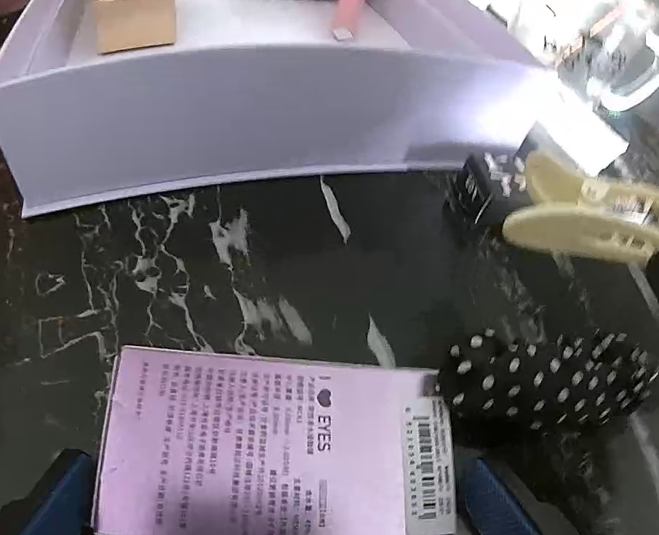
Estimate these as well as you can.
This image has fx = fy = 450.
1. Pixel <354, 530> and pixel <414, 105>: which of them is farther from the lens?
pixel <414, 105>
2. What's the depth of pixel <644, 278> in this frame? Answer in mm. Roughly is fine.
192
3. Tell me the distance from the viewpoint to pixel <60, 103>. Answer in mm. Roughly is fine.
114
4. At what distance from the camera does pixel <132, 245> appear? Answer in mm. Roughly is fine.
143
5. dist pixel <354, 530> to pixel <262, 469>? Answer in mm. Roughly is fine.
27
